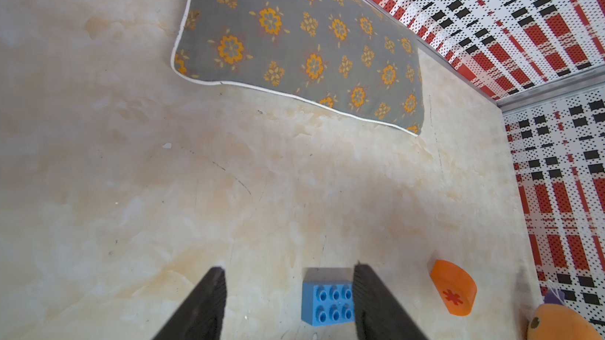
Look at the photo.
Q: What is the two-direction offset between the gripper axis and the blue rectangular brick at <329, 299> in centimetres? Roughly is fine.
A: 4 centimeters to the right, 15 centimeters down
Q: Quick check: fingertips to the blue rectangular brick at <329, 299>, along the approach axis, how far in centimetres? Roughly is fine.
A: 9 centimeters
